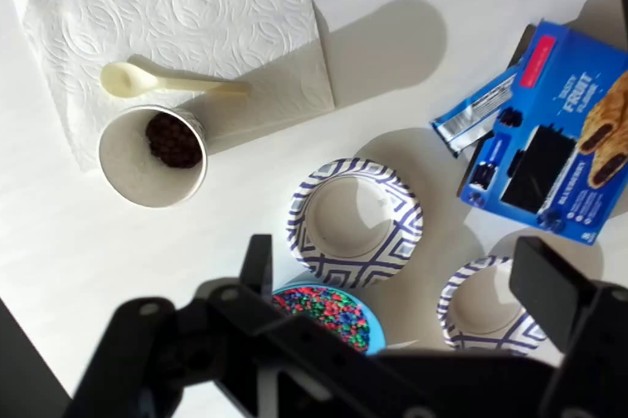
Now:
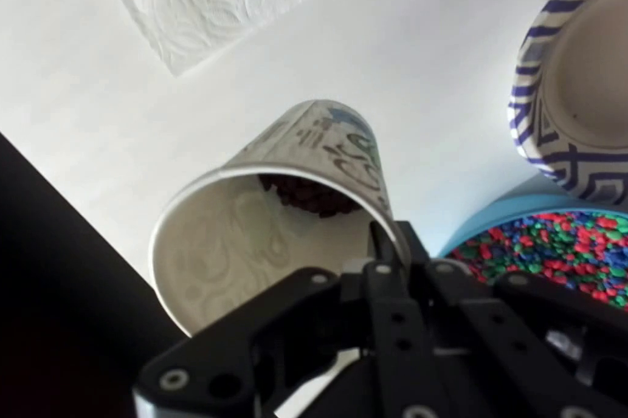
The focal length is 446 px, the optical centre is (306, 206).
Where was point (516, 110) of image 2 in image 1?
[289, 232]
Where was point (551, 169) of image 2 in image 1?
[308, 265]
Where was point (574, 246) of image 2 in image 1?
[324, 312]
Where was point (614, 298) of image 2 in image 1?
[346, 343]
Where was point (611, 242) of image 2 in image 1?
[340, 308]
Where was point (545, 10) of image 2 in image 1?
[300, 186]
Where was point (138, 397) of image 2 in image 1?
on the gripper
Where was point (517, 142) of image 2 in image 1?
[290, 249]
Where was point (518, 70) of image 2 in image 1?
[290, 212]
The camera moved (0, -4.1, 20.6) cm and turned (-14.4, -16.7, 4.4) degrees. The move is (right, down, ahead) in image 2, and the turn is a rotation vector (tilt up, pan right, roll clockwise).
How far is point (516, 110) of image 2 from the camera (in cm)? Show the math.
Match in image 1: (289, 232)
Lens distortion: small
Without the rotation = (289, 232) rotated by (14.4, 16.7, -4.4) degrees = (421, 113)
Disparity in x = 421 - 516 = -95 px
Pixels from centre = 421 - 306 = 115 px
Depth = (focal length * move right - pixels from centre * move ahead) / disparity = (446 * 0 - 115 * 20.6) / (-95) = (0 - 2369) / (-95) = -2369 / (-95) = 24.9 cm
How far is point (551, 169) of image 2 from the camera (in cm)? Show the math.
Match in image 1: (308, 265)
Lens distortion: small
Without the rotation = (308, 265) rotated by (14.4, 16.7, -4.4) degrees = (443, 146)
Disparity in x = 443 - 551 = -108 px
Pixels from centre = 443 - 306 = 137 px
Depth = (focal length * move right - pixels from centre * move ahead) / disparity = (446 * 0 - 137 * 20.6) / (-108) = (0 - 2822.2) / (-108) = -2822.2 / (-108) = 26.1 cm
